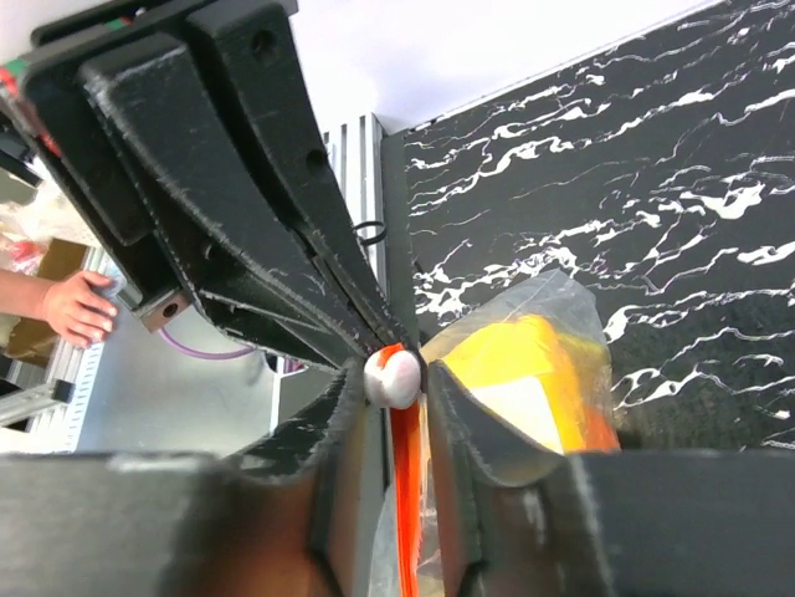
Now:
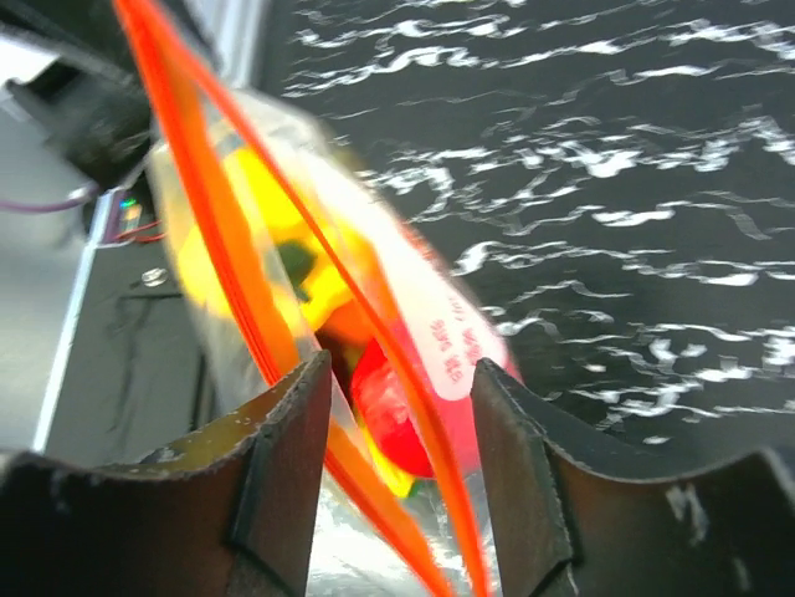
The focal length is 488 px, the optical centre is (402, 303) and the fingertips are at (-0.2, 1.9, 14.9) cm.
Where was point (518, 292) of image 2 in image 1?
[672, 350]
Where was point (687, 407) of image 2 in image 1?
out of view
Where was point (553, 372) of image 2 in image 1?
[735, 426]
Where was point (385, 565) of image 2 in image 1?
out of view
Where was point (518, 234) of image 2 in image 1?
[657, 292]
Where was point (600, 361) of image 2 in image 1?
[784, 406]
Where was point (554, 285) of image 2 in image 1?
[708, 336]
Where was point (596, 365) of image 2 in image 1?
[781, 411]
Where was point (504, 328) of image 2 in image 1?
[667, 388]
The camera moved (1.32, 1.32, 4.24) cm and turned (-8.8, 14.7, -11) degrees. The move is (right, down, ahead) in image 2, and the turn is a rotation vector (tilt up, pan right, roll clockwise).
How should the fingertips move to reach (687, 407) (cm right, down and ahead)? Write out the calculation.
Same point in image 1: out of view, so can't triangulate
Depth by eye ≈ 32.3 cm
Right of the camera ≈ 19.1 cm
Down from the camera ≈ 6.9 cm
Offset = (right, down, depth) - fingertips = (19.1, 6.9, 32.3) - (-0.2, 1.9, 14.9) = (19.3, 5.0, 17.4) cm
Between the fingers? no
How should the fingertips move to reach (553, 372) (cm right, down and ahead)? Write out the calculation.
Same point in image 1: (735, 426)
Lens distortion: small
Without the rotation = (735, 426) rotated by (8.8, -14.7, 11) degrees = (552, 380)
Shift in y = 380 - 372 = 8 px, too small to triangulate
Depth by eye ≈ 34.3 cm
Right of the camera = (x - centre x) × depth / focal length = (553 - 402) × 34.3 / 488 = 10.6 cm
Down from the camera = (y - centre y) × depth / focal length = (372 - 303) × 34.3 / 488 = 4.8 cm
Offset = (right, down, depth) - fingertips = (10.6, 4.8, 34.3) - (-0.2, 1.9, 14.9) = (10.8, 2.9, 19.4) cm
Between the fingers? no
